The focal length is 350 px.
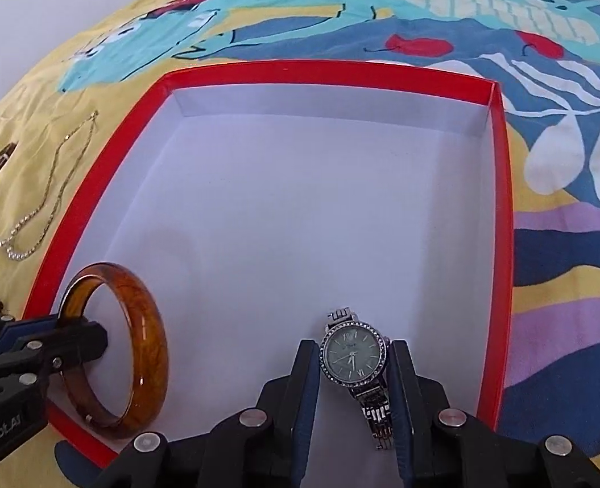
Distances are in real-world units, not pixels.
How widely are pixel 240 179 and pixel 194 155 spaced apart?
0.149 ft

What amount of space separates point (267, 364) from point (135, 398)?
0.181ft

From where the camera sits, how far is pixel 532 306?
116 mm

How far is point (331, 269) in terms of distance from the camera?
150mm

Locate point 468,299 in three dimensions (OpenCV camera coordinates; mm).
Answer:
(66, 22, 126)

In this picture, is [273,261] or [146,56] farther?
[146,56]

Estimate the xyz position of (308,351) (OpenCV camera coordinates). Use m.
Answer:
(0.002, 0.034, 0.107)

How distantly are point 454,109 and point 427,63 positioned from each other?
11.0 centimetres

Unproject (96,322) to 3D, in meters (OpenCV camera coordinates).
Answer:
(-0.101, 0.036, 0.149)

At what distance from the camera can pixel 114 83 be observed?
34.9 cm

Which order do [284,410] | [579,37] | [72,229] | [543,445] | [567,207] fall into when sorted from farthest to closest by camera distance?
[579,37] > [72,229] > [567,207] > [284,410] > [543,445]

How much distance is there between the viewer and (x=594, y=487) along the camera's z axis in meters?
0.037

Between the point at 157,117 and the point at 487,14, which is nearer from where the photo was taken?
the point at 157,117

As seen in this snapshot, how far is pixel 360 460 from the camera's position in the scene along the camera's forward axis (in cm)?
10.2

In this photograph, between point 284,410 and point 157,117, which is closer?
point 284,410

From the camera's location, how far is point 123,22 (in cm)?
66.6

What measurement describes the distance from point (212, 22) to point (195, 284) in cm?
43.6

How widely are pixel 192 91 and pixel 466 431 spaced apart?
0.232 m

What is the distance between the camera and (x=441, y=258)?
13.9cm

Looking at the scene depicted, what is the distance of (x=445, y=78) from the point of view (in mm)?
154

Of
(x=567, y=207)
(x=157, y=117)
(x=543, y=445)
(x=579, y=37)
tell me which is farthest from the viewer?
(x=579, y=37)

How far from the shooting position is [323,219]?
0.166 m

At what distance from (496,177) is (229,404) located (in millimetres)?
141
